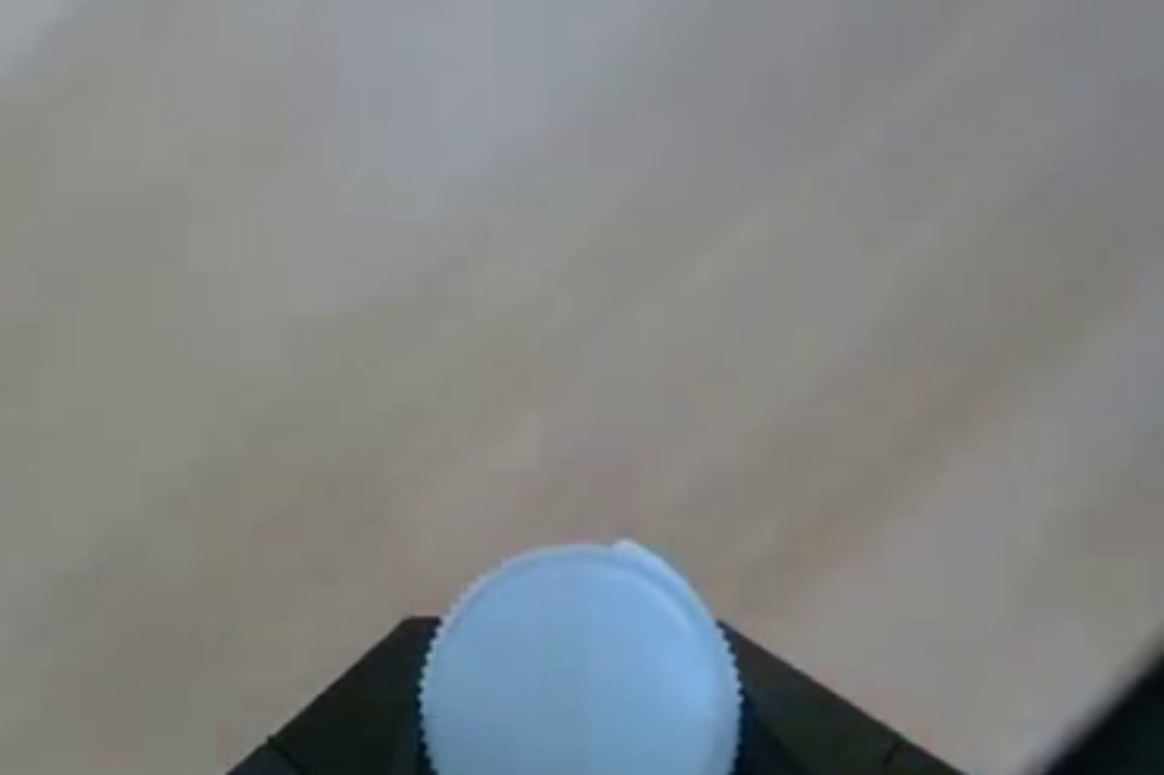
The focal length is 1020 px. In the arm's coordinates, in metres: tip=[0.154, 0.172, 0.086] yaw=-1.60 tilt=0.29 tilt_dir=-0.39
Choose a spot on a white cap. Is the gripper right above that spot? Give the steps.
White cap: pixel (580, 704)
Where the gripper would land: (549, 662)
Error right in the image ≈ -0.004 m
Error up in the image ≈ 0.005 m, ignoring height (the point only appears below the landing spot because of the viewpoint)
Image right, in the arm's axes = (cos(yaw), sin(yaw)) = (cos(-1.60), sin(-1.60)) = (-0.029, -1.000)
Image up, in the arm's axes = (-sin(yaw), cos(yaw)) = (1.000, -0.029)
Move = error right × image right + error up × image up = -0.004 × (-0.029, -1.000) + 0.005 × (1.000, -0.029) = (0.005, 0.004) m
Target = tip + move = (0.154, 0.172) + (0.005, 0.004) = (0.159, 0.176) m
Distance to move = √(0.005² + 0.004²) = 0.006 m
Lined up (within 0.02 m)? 0.006 < 0.02, so yes
